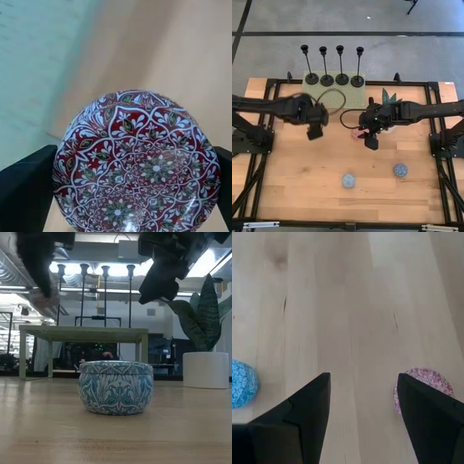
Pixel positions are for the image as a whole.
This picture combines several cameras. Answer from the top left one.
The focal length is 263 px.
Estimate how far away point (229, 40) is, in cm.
26.7
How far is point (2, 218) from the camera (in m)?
0.063
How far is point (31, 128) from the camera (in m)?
0.185
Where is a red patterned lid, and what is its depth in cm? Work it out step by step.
Position in the image: (136, 170)
Edges: (67, 220), (199, 127)
Span in pixels = sqrt((199 - 67)^2 + (220 - 127)^2) = 161 px
Physical span ≈ 5.9 cm
Depth = focal length * physical span / span in pixels = 263 * 5.9 / 161 = 9.6 cm
